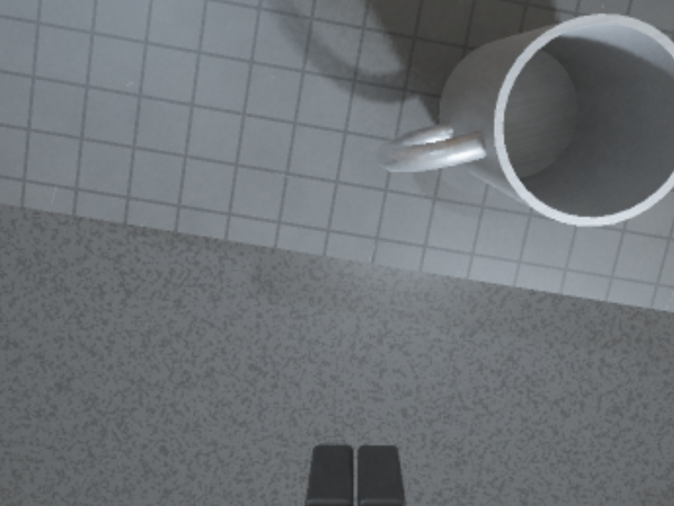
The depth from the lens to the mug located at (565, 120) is thirty-three centimetres.
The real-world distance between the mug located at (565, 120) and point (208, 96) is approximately seventeen centimetres.
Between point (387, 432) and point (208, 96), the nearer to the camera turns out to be point (208, 96).
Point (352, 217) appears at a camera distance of thirty-four centimetres.
